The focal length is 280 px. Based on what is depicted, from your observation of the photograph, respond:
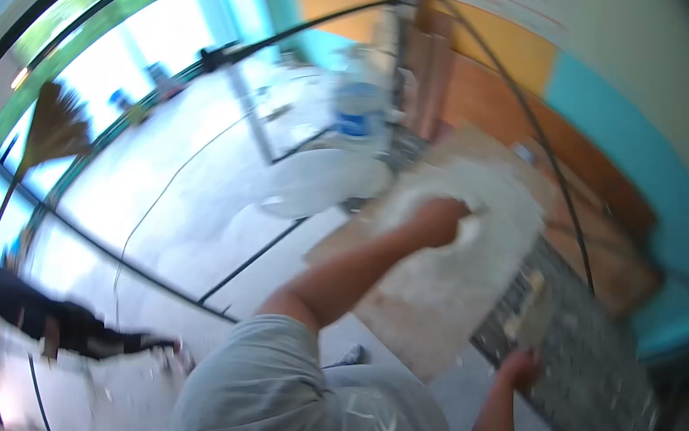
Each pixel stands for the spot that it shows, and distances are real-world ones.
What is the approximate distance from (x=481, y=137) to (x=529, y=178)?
0.211 m

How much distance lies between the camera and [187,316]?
4.572ft

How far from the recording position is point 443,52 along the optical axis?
4.703 feet

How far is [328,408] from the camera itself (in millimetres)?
190

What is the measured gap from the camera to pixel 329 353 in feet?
4.070

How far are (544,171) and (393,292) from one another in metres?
1.060

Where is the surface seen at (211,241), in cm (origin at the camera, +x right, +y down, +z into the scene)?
(-90.8, 17.2, 174.3)

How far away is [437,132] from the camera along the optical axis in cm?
172.3

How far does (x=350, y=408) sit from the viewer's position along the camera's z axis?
0.665 ft

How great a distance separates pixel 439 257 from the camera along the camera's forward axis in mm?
639

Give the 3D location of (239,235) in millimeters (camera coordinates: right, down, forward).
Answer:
(-693, 127, 1753)

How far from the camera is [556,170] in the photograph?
0.625 m

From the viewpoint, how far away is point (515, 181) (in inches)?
28.79

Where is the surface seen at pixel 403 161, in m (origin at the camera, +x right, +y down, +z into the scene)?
(0.181, -0.165, 0.829)

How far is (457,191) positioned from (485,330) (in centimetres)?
38.0

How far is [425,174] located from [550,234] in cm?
43.5
